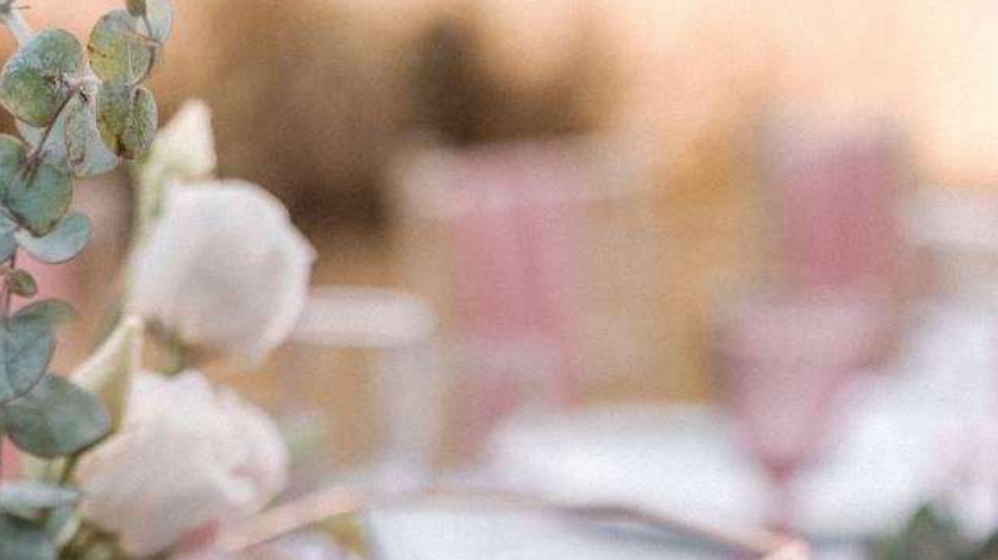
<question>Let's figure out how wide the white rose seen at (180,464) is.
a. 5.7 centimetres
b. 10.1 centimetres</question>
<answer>a</answer>
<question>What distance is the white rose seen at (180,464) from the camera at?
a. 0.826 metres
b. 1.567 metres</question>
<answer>a</answer>
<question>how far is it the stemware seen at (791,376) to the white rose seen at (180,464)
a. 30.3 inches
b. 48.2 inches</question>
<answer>a</answer>
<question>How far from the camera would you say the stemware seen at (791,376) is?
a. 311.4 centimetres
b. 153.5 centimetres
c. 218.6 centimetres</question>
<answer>b</answer>
